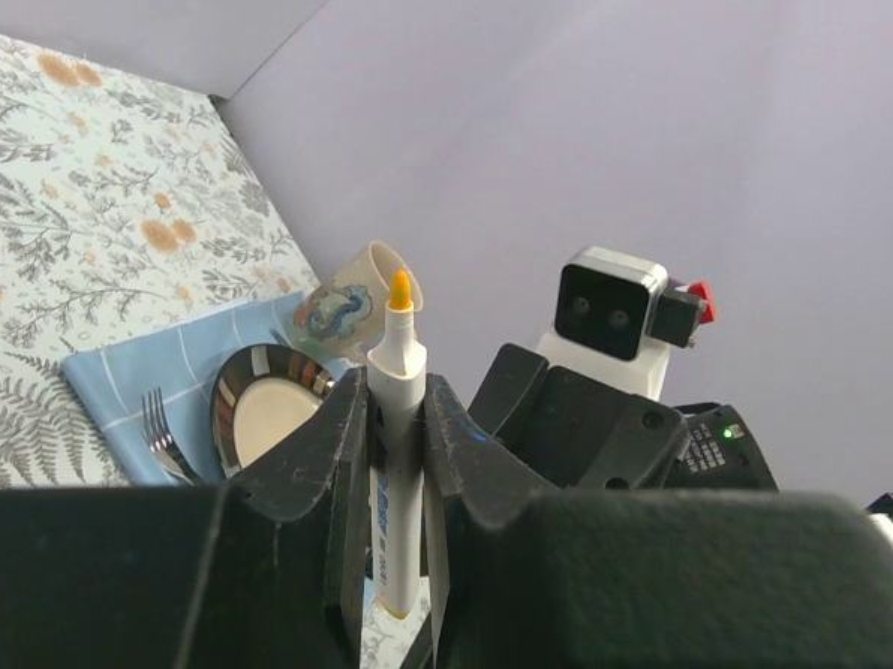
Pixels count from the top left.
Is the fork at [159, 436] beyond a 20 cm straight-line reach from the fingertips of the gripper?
Yes.
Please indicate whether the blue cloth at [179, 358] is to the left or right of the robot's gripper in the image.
Left.
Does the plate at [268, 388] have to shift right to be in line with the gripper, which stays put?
Yes.
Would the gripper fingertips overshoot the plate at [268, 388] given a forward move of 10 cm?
No.
